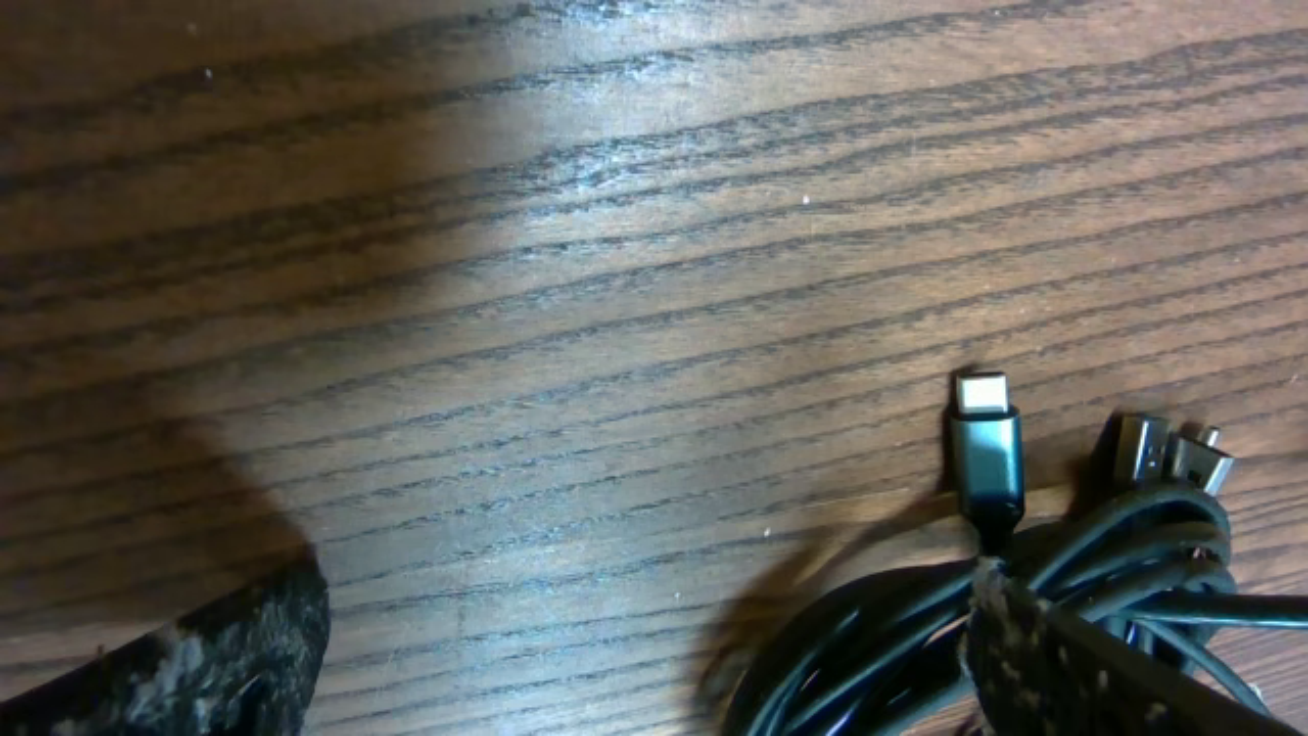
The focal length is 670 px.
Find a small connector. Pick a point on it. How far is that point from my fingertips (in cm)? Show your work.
Where the fingertips would meet: pixel (650, 604), depth ≈ 9.5 cm
Small connector: pixel (984, 422), depth ≈ 11.9 cm
Ahead = object depth - fingertip depth = 11.9 - 9.5 = 2.4 cm
Right of the fingertips ≈ 6.0 cm
Down from the fingertips ≈ -2.4 cm
Straight-line distance = sqrt(ahead^2 + right^2 + down^2) = sqrt(2.4^2 + 6.0^2 + (-2.4)^2) = 6.9 cm
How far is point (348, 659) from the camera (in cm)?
10.2
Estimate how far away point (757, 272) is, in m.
0.10
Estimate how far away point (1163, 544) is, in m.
0.12
